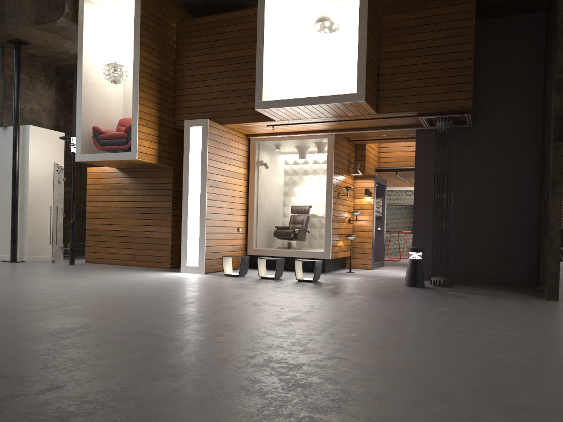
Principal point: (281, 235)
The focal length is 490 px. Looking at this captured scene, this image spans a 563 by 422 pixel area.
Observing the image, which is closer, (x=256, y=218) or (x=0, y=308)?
(x=0, y=308)

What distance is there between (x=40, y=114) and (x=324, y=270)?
8.31 metres

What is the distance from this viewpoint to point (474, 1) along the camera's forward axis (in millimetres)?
8117

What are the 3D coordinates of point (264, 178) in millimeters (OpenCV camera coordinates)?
(-401, -1351, 11642)

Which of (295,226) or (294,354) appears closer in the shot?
(294,354)

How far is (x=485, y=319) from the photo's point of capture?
17.9ft

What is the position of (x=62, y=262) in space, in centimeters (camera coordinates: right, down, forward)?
(-521, 64, 1158)

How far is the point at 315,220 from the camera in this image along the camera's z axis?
1236 cm

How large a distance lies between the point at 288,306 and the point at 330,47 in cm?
624

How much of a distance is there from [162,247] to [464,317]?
22.9ft

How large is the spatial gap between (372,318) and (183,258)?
549cm

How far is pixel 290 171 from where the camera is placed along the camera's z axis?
498 inches

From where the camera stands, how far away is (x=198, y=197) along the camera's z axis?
972 cm

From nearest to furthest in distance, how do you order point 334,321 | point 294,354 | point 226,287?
point 294,354 < point 334,321 < point 226,287

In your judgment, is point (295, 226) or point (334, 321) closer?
point (334, 321)

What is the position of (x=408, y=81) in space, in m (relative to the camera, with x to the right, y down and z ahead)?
(2.23, -2.71, 8.55)

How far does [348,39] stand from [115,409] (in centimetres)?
901

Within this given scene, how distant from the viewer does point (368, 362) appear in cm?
354

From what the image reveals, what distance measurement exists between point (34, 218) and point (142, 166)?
3.15 meters

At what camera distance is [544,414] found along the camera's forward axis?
102 inches

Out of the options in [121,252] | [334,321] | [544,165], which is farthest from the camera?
[121,252]

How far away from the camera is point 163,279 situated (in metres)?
8.47

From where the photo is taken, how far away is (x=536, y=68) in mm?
8999
